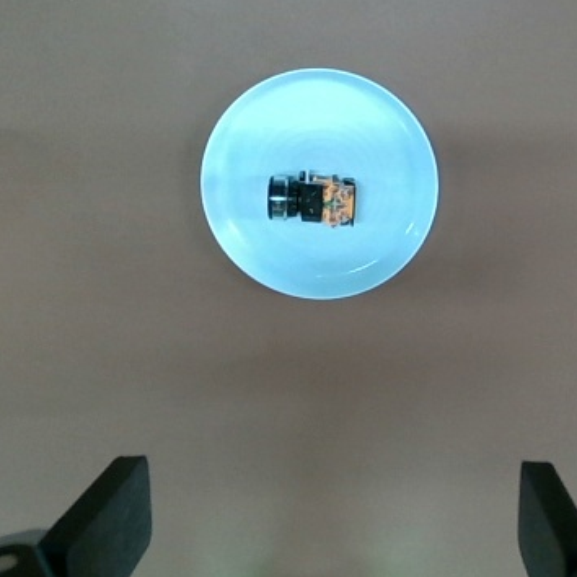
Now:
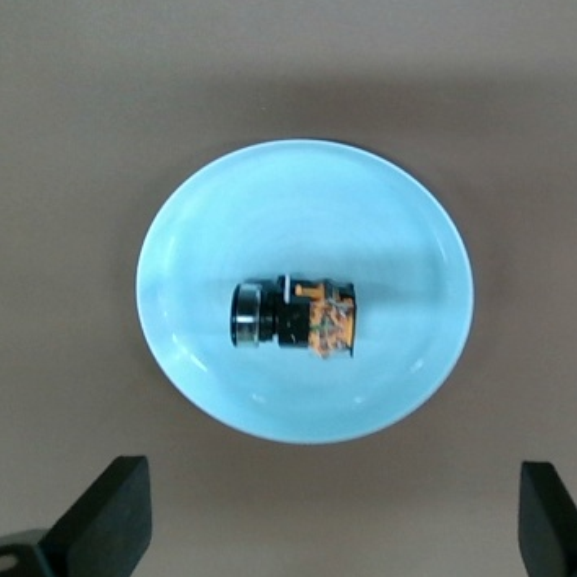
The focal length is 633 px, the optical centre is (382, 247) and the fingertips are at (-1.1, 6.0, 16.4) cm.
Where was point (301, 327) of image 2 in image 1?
[317, 202]
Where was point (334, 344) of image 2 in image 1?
[340, 217]
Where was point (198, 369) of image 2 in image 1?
[242, 241]
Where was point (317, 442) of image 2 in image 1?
[328, 298]
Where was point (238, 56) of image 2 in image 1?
[275, 14]
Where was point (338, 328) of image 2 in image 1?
[342, 204]
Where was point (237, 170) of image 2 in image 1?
[272, 93]
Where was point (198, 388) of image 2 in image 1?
[242, 256]
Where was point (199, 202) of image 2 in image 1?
[245, 117]
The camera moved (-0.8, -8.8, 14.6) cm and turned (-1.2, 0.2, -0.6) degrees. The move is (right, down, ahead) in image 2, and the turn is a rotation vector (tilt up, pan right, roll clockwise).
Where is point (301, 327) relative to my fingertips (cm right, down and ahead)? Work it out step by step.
Match in image 1: (317, 202)
Lens distortion: small
Without the rotation = (317, 202) rotated by (1.2, -0.2, 0.6) degrees = (315, 188)
Disparity in y = 188 − 327 = -139 px
Pixels from centre = 188 − 247 = -59 px
Depth = (focal length × move down − pixels from centre × move ahead) ÷ disparity = (633 × (-8.8) − (-59) × 14.6) ÷ (-139) = (-5570.4 − (-861.4)) ÷ (-139) = -4709 ÷ (-139) = 33.9 cm
Right of the camera = (x − centre x) × depth ÷ focal length = (301 − 382) × 33.9 ÷ 633 = -4.3 cm
Down from the camera = (y − centre y) × depth ÷ focal length = (327 − 247) × 33.9 ÷ 633 = 4.3 cm
Offset = (right, down, depth) − fingertips = (-4.3, 4.3, 33.9) − (-1.1, 6.0, 16.4) = (-3.2, -1.7, 17.5) cm
Between the fingers? no
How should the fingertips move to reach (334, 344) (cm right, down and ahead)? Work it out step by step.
Match in image 1: (340, 217)
Lens distortion: small
Without the rotation = (340, 217) rotated by (1.2, -0.2, 0.6) degrees = (338, 203)
Disparity in y = 203 − 344 = -141 px
Pixels from centre = 203 − 247 = -44 px
Depth = (focal length × move down − pixels from centre × move ahead) ÷ disparity = (633 × (-8.8) − (-44) × 14.6) ÷ (-141) = (-5570.4 − (-642.4)) ÷ (-141) = -4928 ÷ (-141) = 35.0 cm
Right of the camera = (x − centre x) × depth ÷ focal length = (334 − 382) × 35.0 ÷ 633 = -2.7 cm
Down from the camera = (y − centre y) × depth ÷ focal length = (344 − 247) × 35.0 ÷ 633 = 5.4 cm
Offset = (right, down, depth) − fingertips = (-2.7, 5.4, 35.0) − (-1.1, 6.0, 16.4) = (-1.6, -0.6, 18.6) cm
Between the fingers? no
